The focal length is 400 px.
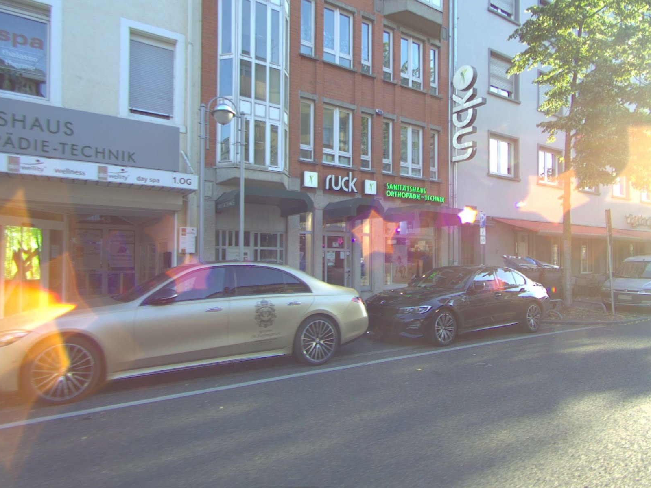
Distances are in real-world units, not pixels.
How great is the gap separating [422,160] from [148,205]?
9.00m

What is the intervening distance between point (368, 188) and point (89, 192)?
7.46 m

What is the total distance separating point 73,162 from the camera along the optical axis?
6.93 metres

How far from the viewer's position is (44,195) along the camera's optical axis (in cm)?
741

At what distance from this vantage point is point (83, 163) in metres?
7.04

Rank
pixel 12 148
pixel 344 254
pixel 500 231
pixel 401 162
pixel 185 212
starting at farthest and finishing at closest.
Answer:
pixel 500 231
pixel 401 162
pixel 344 254
pixel 185 212
pixel 12 148

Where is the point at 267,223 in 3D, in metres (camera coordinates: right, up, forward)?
(-1.55, 0.53, 10.52)

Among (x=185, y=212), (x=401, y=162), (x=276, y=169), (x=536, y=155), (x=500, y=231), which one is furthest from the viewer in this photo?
(x=536, y=155)

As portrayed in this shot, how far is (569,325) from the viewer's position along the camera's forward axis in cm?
942

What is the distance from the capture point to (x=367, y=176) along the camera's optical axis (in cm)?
1217

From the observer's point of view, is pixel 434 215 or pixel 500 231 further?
pixel 500 231

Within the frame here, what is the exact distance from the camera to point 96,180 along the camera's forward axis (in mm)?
7764

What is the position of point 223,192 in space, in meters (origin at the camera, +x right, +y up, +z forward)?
(-2.43, 1.18, 9.39)

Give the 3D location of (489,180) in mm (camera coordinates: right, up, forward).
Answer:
(6332, 2348, 15889)

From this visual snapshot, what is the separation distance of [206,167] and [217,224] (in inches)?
52.8

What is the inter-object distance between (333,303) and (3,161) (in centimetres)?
587

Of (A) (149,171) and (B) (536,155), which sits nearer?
(A) (149,171)

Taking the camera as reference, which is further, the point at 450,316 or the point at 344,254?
the point at 344,254

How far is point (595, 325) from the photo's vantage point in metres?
9.51

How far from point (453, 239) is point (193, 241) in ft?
30.6

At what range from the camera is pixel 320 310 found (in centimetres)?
622

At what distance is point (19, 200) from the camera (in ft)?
25.1

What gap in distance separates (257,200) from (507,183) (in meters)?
11.1
